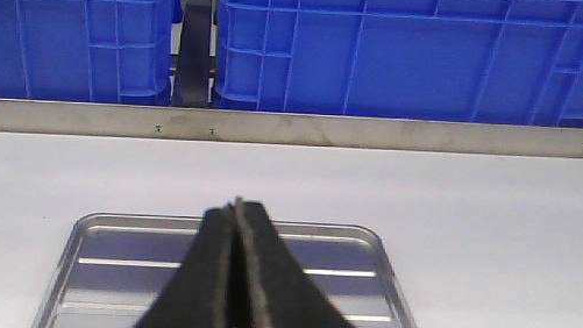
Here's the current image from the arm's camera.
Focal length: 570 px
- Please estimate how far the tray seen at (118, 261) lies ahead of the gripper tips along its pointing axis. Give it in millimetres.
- 241 mm.
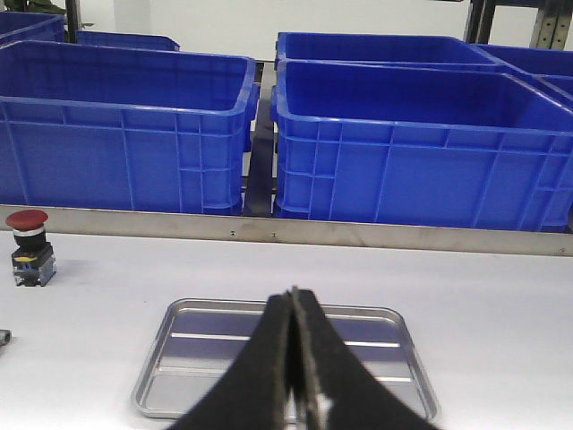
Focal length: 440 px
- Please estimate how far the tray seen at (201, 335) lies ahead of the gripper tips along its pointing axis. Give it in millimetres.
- 241 mm.
